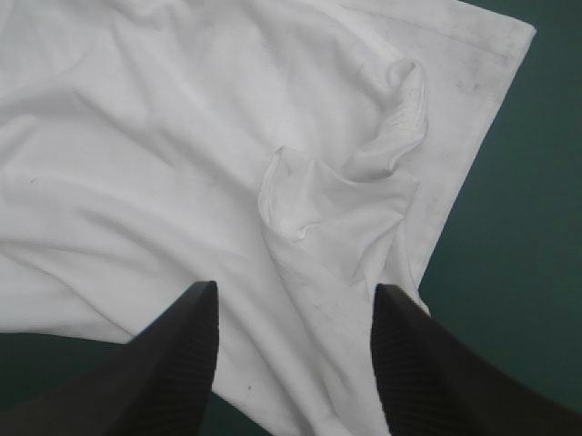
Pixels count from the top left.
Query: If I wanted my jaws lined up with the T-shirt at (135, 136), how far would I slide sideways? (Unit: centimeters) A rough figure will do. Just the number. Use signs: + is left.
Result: 11
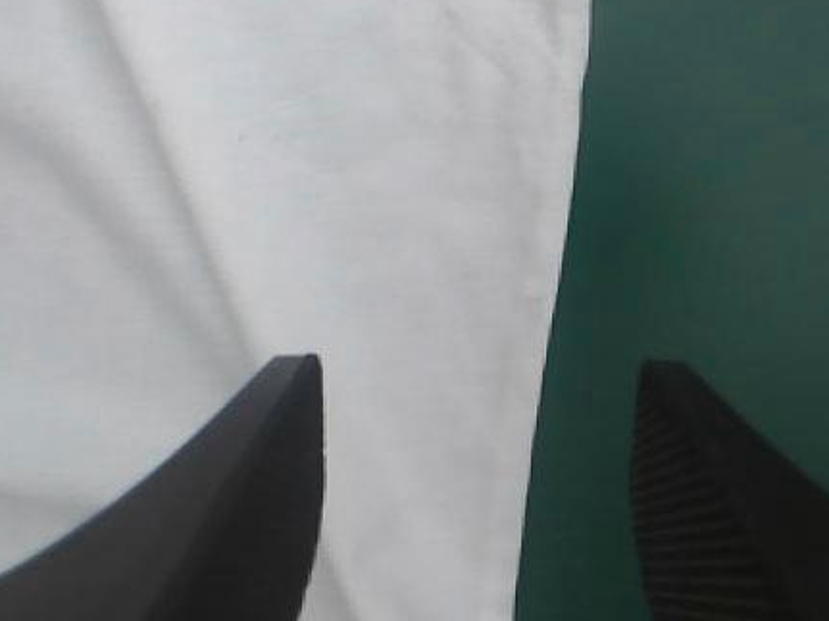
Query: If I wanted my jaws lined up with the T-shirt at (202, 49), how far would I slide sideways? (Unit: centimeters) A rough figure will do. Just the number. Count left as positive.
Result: 8
